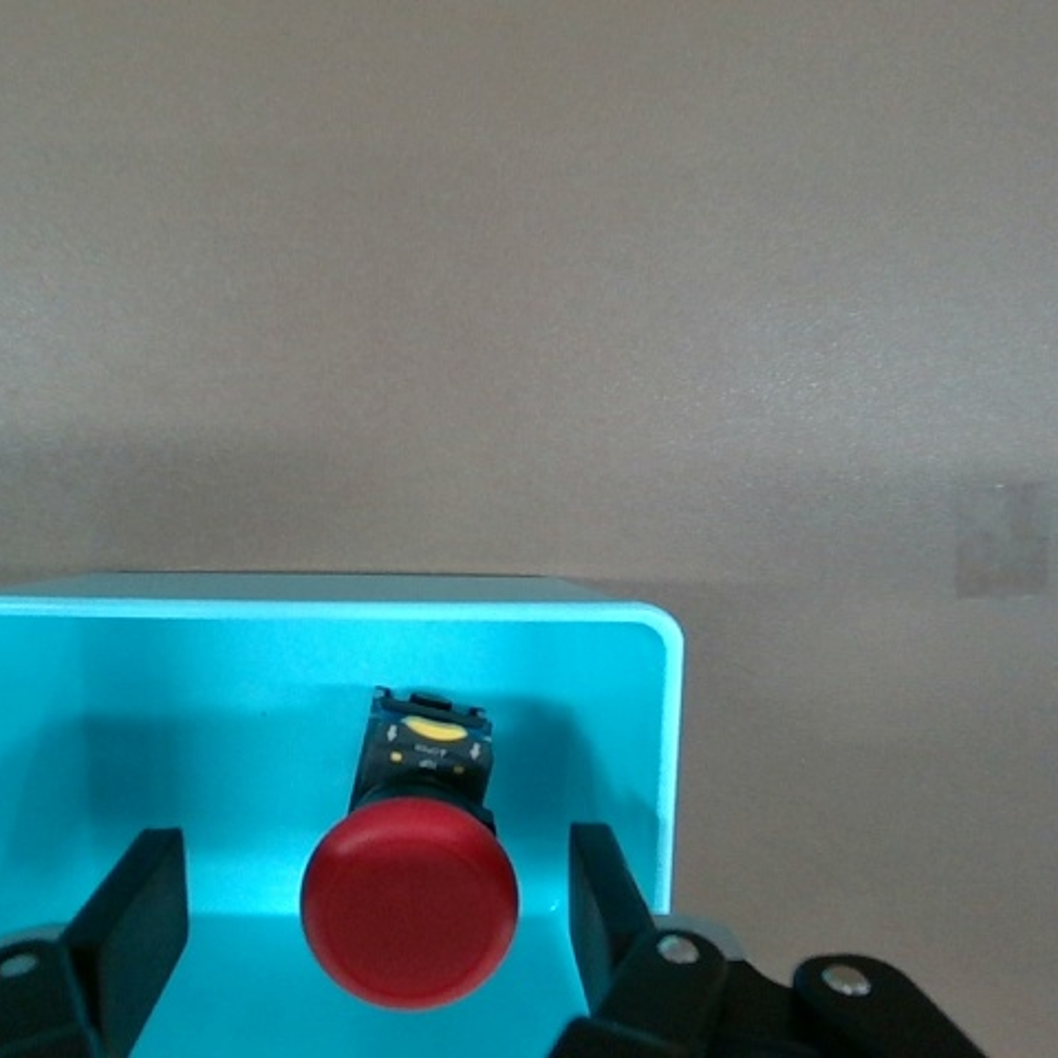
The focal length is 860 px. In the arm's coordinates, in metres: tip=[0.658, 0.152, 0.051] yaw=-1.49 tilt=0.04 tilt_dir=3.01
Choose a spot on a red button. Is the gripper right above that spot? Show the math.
Red button: pixel (406, 902)
Where the gripper would land: (378, 861)
Error right in the image ≈ 0.006 m
Error up in the image ≈ 0.004 m
Image right, in the arm's axes = (cos(yaw), sin(yaw)) = (cos(-1.49), sin(-1.49)) = (0.081, -0.997)
Image up, in the arm's axes = (-sin(yaw), cos(yaw)) = (0.997, 0.081)
Move = error right × image right + error up × image up = 0.006 × (0.081, -0.997) + 0.004 × (0.997, 0.081) = (0.004, -0.006) m
Target = tip + move = (0.658, 0.152) + (0.004, -0.006) = (0.662, 0.146) m
Length of the move = √(0.004² + (-0.006)²) = 0.007 m
Lined up (within 0.02 m)? 0.007 < 0.02, so yes
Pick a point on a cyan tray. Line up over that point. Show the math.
Cyan tray: pixel (272, 638)
Where the gripper would land: (378, 861)
Error right in the image ≈ -0.031 m
Error up in the image ≈ 0.031 m
Image right, in the arm's axes = (cos(yaw), sin(yaw)) = (cos(-1.49), sin(-1.49)) = (0.081, -0.997)
Image up, in the arm's axes = (-sin(yaw), cos(yaw)) = (0.997, 0.081)
Move = error right × image right + error up × image up = -0.031 × (0.081, -0.997) + 0.031 × (0.997, 0.081) = (0.028, 0.033) m
Target = tip + move = (0.658, 0.152) + (0.028, 0.033) = (0.686, 0.185) m
Length of the move = √(0.028² + 0.033²) = 0.043 m
Already lined up (within 0.02 m)? 0.043 ≥ 0.02, so no
